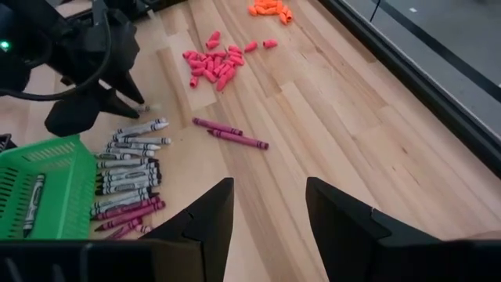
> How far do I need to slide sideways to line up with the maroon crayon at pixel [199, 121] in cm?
Around 8.3 cm to the left.
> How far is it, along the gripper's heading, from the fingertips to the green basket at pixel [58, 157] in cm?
It's 22.3 cm.
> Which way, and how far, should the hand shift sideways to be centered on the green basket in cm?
27.3 cm to the left.
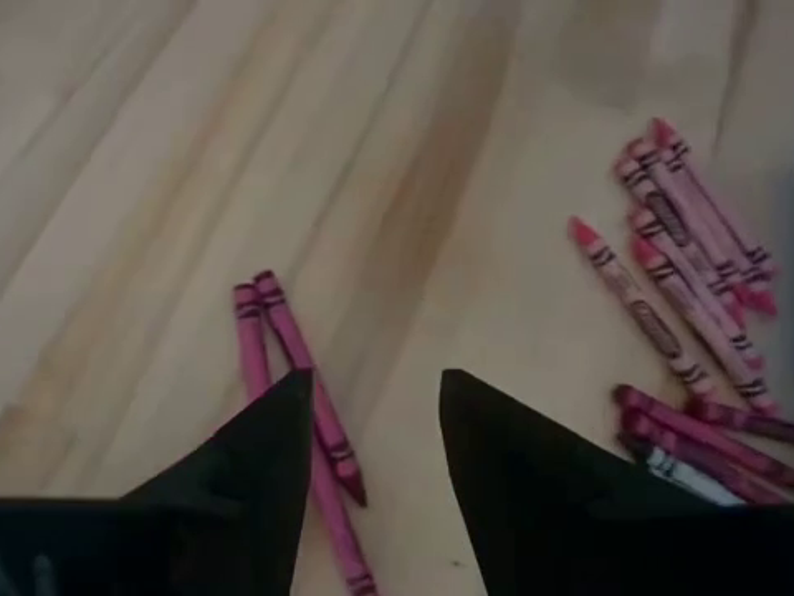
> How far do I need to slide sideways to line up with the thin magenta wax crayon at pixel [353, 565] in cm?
Around 0.3 cm to the left.
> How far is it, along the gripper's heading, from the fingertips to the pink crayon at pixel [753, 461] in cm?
It's 8.5 cm.
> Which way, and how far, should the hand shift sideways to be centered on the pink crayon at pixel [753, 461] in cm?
16.1 cm to the right.
